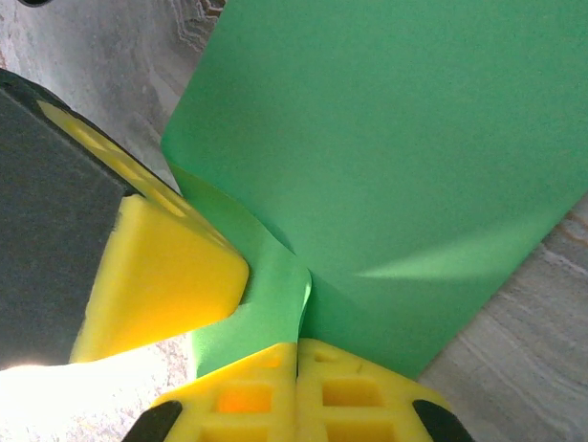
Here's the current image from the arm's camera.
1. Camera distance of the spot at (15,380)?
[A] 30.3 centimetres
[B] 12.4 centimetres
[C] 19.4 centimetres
[C] 19.4 centimetres
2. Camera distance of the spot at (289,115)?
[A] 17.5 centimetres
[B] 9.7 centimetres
[B] 9.7 centimetres
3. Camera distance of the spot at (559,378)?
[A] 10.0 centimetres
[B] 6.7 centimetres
[B] 6.7 centimetres
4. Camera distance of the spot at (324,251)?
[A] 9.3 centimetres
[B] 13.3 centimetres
[A] 9.3 centimetres
